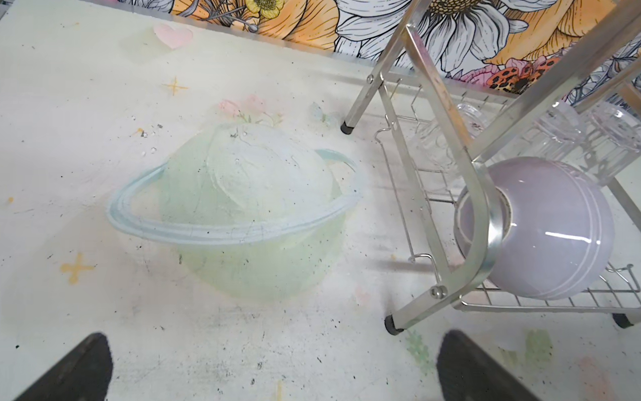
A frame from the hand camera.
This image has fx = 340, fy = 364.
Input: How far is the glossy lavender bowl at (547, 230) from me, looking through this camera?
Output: ~27.7 centimeters
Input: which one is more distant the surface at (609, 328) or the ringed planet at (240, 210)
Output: The surface at (609, 328)
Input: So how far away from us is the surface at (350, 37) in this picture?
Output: ~55.0 centimeters
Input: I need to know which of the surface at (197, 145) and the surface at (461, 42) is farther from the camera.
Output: The surface at (461, 42)
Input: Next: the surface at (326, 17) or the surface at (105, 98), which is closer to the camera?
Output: The surface at (105, 98)
